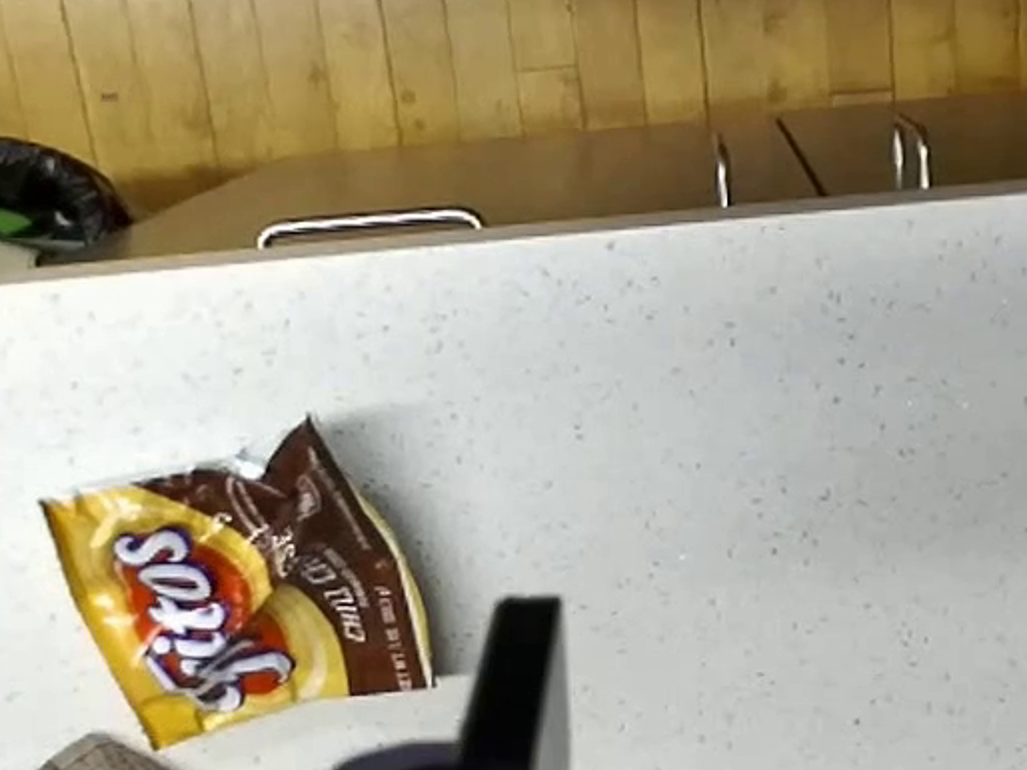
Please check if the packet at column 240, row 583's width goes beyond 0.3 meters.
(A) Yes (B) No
(B)
